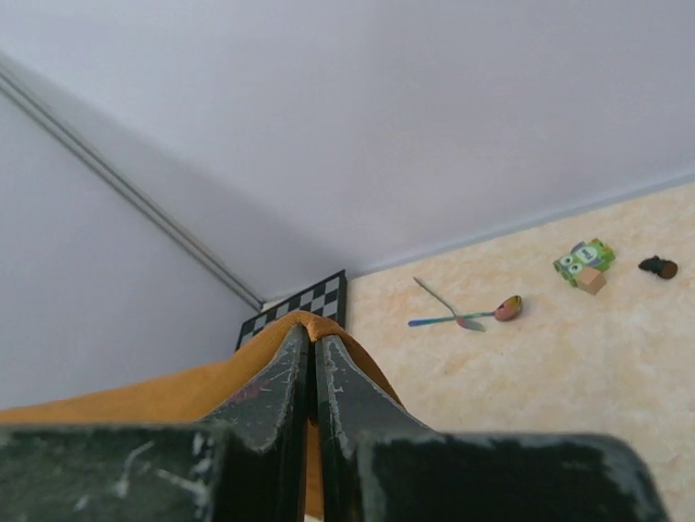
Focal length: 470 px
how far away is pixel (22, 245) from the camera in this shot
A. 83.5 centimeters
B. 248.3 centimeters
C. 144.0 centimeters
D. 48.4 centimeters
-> A
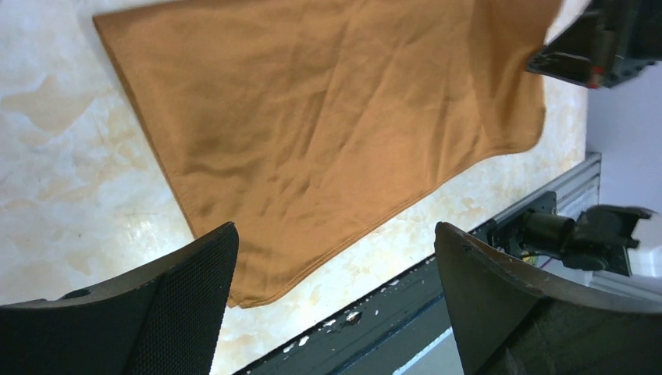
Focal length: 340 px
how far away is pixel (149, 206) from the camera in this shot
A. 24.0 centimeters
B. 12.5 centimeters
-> A
